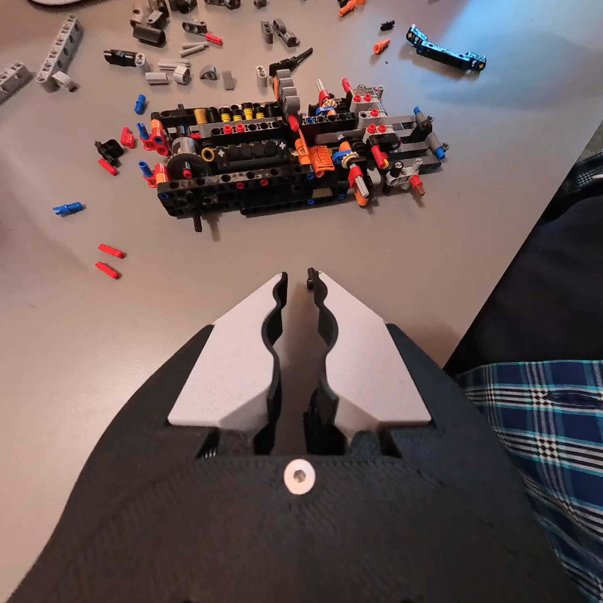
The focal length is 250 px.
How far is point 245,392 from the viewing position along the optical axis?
70 millimetres

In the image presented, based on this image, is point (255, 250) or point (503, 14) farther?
point (503, 14)

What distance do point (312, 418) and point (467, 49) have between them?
40.3 centimetres

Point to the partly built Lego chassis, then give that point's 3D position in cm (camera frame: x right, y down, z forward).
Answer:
(277, 156), at (-1.6, -9.7, 16.9)

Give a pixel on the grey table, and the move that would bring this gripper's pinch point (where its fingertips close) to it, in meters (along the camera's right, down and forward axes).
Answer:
(326,248), offset (0.018, -0.024, 0.034)

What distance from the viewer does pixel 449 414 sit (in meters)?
0.064

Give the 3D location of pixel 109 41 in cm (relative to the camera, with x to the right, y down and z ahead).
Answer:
(-17.4, -23.6, 23.0)

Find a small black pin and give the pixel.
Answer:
(311, 277)

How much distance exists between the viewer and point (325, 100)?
198mm

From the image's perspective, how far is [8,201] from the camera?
0.175 metres

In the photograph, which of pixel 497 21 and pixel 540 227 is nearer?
pixel 540 227

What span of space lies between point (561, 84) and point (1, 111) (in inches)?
20.49

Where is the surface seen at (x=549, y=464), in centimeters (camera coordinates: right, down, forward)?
(10.8, 7.1, 11.0)

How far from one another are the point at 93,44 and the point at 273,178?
0.231 metres

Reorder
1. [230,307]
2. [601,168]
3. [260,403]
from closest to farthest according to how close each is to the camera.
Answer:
[260,403] < [230,307] < [601,168]

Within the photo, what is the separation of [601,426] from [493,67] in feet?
1.155

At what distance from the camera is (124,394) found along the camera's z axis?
0.477 feet

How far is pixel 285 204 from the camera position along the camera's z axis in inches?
7.27

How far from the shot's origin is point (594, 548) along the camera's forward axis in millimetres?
104

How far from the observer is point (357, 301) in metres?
0.107
